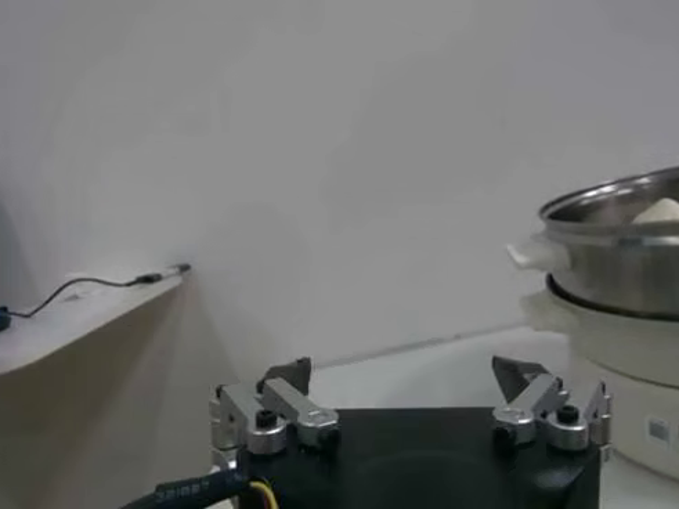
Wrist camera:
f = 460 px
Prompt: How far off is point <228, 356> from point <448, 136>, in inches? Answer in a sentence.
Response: A straight line from point <448, 136> to point <228, 356> would be 20.3 in long.

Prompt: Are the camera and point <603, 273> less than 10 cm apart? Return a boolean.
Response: False

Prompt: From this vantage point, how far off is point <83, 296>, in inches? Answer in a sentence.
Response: From the viewpoint of this photo, point <83, 296> is 29.5 in away.

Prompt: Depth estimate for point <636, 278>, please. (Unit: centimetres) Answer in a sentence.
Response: In this image, the depth of point <636, 278> is roughly 31.1 cm.

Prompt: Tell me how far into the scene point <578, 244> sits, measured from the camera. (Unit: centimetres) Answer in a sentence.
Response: Point <578, 244> lies at roughly 35.4 cm from the camera.

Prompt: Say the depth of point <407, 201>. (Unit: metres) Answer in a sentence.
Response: Seen from the camera, point <407, 201> lies at a depth of 0.708 m.

